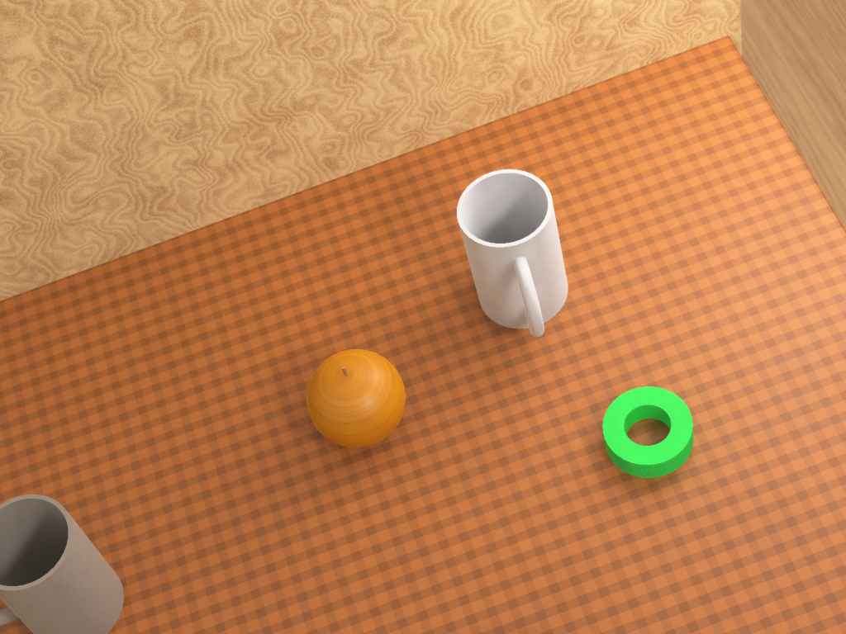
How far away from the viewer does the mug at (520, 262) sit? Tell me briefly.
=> Around 114 cm.
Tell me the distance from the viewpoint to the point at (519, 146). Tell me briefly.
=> 132 cm or so.
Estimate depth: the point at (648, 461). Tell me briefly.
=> 112 cm or so.
